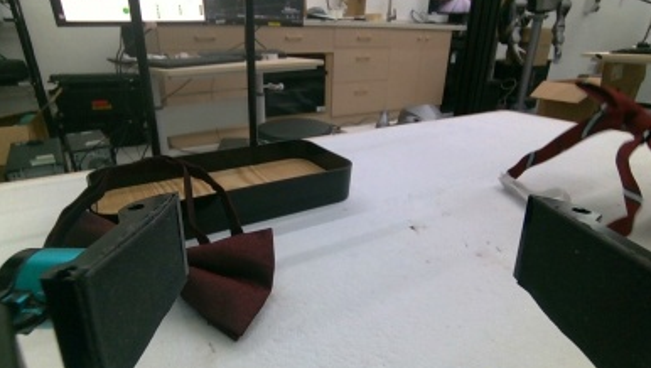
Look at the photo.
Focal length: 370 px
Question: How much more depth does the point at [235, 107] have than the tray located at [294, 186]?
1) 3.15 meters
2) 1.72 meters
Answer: 2) 1.72 meters

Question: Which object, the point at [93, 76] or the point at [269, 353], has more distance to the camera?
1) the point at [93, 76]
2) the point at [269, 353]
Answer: 1) the point at [93, 76]

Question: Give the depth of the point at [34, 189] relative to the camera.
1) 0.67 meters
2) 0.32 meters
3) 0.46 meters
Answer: 2) 0.32 meters

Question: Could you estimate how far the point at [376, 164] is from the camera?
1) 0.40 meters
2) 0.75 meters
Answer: 1) 0.40 meters

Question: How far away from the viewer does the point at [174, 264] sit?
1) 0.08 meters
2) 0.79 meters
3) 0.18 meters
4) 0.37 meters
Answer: 1) 0.08 meters

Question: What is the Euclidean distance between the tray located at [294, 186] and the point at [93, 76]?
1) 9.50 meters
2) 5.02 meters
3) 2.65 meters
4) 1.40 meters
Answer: 3) 2.65 meters

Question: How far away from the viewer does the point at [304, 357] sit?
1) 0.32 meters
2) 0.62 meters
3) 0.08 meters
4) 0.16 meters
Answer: 4) 0.16 meters

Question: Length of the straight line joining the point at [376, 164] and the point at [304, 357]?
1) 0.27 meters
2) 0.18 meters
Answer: 1) 0.27 meters

